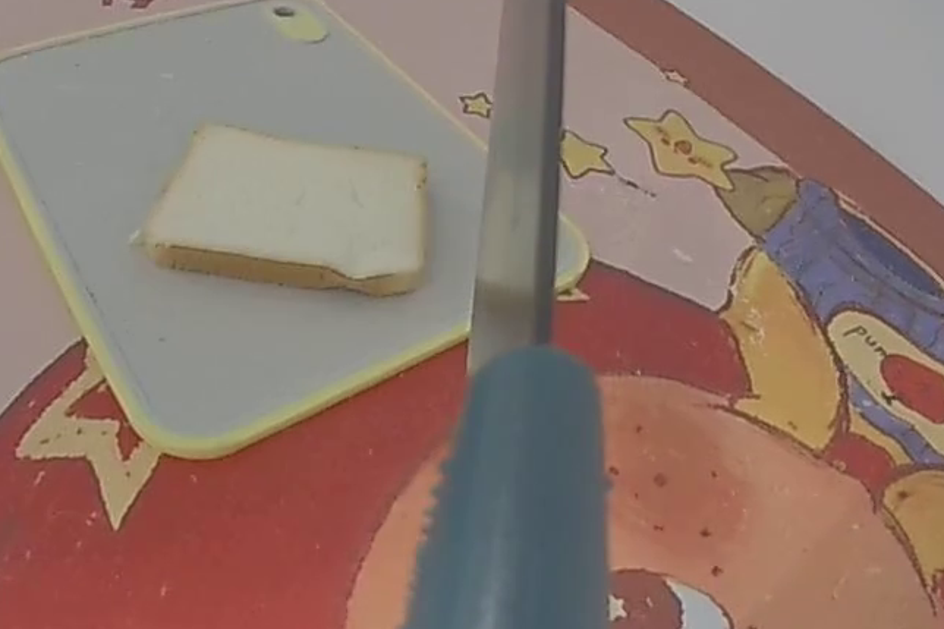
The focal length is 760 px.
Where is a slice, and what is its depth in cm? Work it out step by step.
Location: (337, 217)
Edge pixels: (163, 191), (427, 230)
Apparent size = √((427 − 163)² + (230 − 191)²) = 267 px
Physical size ≈ 10.5 cm
Distance from the camera = focal length × physical size ÷ apparent size = 760 × 10.5 ÷ 267 = 29.9 cm
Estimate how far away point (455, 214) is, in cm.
32.6
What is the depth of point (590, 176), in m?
0.368
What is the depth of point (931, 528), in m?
0.268
